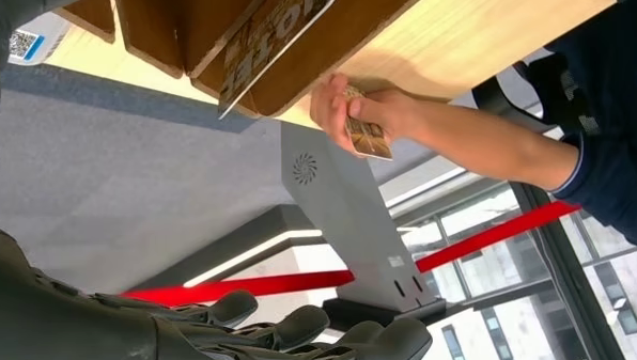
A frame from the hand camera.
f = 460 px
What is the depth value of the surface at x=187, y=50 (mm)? 166 mm
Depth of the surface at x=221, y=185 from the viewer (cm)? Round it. 277 cm
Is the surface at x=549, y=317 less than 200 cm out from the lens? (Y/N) N
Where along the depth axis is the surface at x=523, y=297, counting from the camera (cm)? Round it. 362 cm
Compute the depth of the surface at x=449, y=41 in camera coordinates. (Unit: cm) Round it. 45 cm
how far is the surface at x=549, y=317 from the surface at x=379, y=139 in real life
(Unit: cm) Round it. 365 cm
